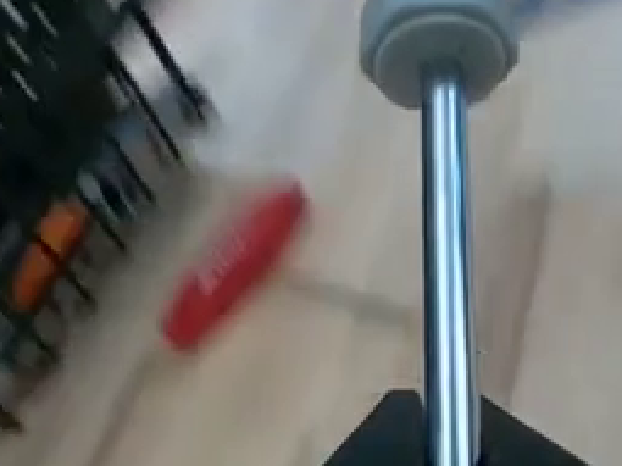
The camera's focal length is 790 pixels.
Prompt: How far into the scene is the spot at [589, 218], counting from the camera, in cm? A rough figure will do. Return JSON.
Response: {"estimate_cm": 24}

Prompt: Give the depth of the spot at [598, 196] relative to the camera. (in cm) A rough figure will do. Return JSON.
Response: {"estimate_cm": 24}

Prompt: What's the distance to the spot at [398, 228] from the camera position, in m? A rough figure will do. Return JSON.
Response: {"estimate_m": 0.28}

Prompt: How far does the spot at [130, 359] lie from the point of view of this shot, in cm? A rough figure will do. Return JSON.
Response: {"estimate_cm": 30}

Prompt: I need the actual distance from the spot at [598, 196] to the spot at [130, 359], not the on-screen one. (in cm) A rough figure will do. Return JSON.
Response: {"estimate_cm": 18}

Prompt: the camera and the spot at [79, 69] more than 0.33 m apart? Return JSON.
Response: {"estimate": true}

